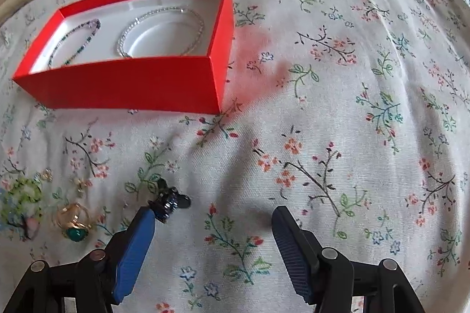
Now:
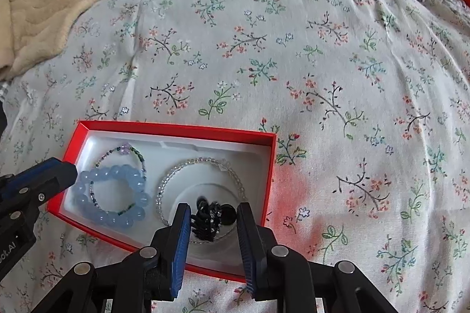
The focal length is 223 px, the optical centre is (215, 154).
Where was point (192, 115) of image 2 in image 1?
hidden
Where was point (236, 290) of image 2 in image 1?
[199, 133]
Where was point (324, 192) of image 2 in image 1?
[286, 42]
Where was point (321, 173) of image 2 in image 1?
[281, 29]
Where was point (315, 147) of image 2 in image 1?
[273, 13]
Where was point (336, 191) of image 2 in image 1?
[298, 43]
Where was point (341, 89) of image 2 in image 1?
out of view
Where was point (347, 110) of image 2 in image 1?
out of view
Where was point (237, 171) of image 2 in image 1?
[197, 10]
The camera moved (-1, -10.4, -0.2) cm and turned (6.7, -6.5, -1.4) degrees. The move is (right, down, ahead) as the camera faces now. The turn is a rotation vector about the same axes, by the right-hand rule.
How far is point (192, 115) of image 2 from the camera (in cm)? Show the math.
Same point in image 1: hidden, so can't triangulate
Depth ≈ 22.4 cm
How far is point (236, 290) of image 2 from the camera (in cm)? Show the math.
Same point in image 1: (199, 133)
Lens distortion: too large to triangulate
Depth ≈ 14.9 cm
